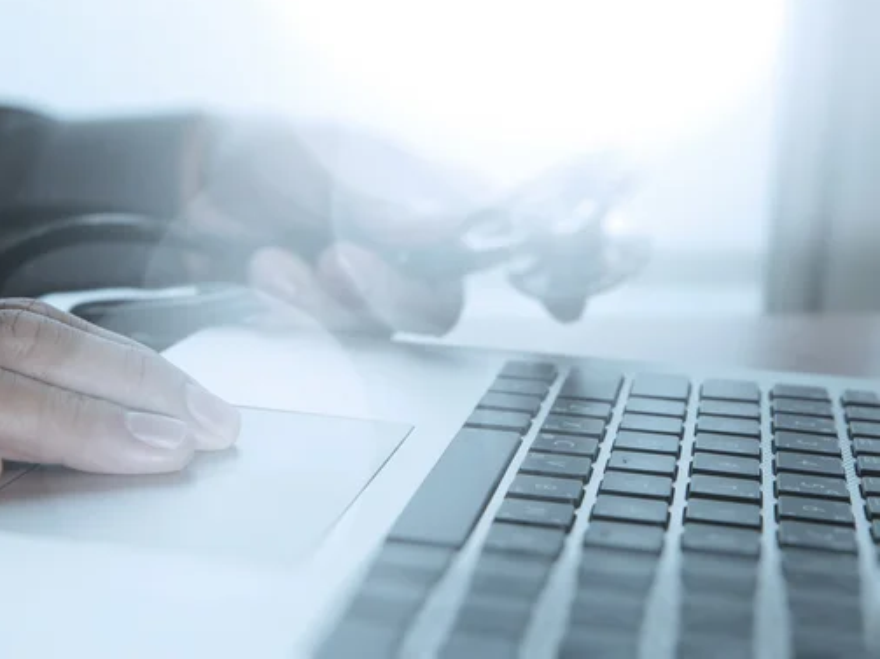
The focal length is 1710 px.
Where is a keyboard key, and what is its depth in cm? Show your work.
Position in the image: (457, 488)
Edges: (412, 541), (504, 434)
Size in pixels = √((504 - 412)² + (541 - 434)²) = 141 px
True size ≈ 3.6 cm
Depth = focal length × true size / size in pixels = 1710 × 3.6 / 141 = 43.7 cm
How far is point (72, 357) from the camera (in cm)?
45.8
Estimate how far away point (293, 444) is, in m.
0.478
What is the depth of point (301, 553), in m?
0.402
